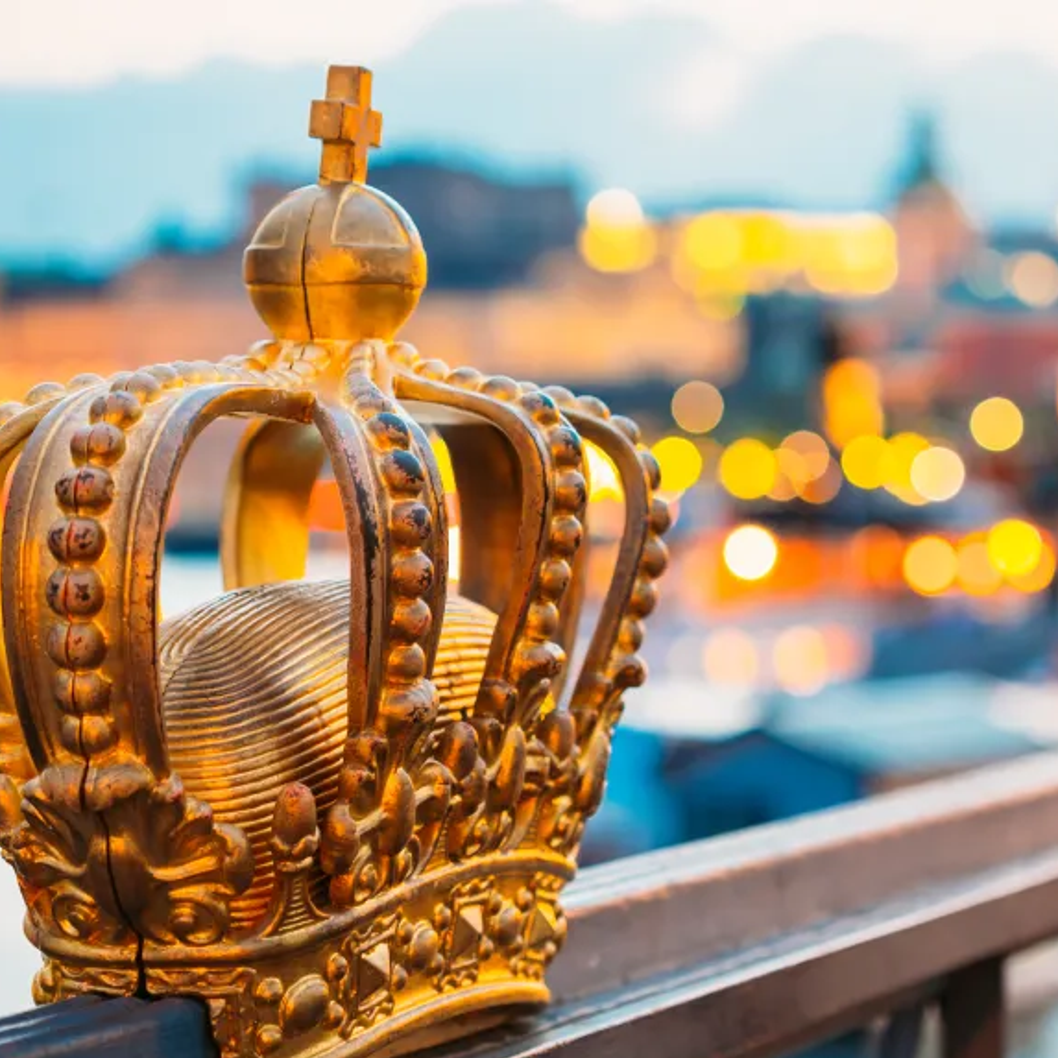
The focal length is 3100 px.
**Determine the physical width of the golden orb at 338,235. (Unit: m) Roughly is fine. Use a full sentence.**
A gripper closing on the golden orb at 338,235 needs an opening of about 0.1 meters.

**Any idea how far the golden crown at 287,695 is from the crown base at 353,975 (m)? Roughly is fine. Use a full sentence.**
The segment joining the golden crown at 287,695 and the crown base at 353,975 has a length of 0.2 meters.

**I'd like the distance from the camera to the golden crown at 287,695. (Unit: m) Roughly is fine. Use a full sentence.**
Measured from the camera, the golden crown at 287,695 is 1.9 meters away.

